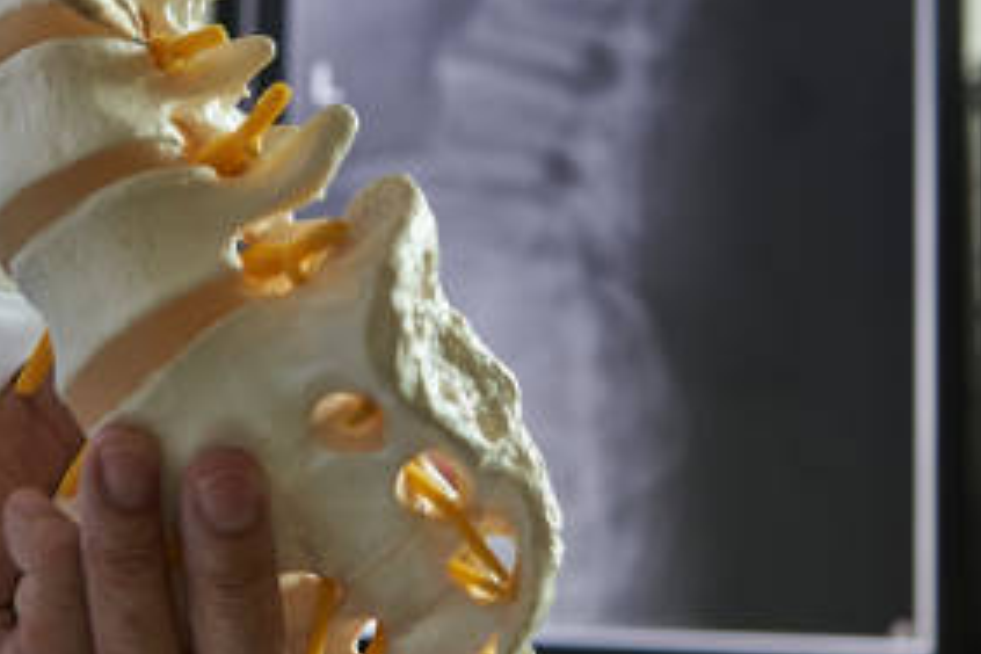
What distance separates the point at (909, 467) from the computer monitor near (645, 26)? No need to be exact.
207 millimetres or so.
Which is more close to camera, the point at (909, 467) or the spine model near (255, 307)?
The spine model near (255, 307) is in front.
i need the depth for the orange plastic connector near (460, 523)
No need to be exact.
Approximately 905 millimetres.
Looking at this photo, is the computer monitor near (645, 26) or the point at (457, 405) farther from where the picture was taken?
The computer monitor near (645, 26) is more distant.
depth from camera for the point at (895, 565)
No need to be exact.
I'd say 1398 millimetres.
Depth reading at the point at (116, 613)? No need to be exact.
Looks like 897 millimetres.
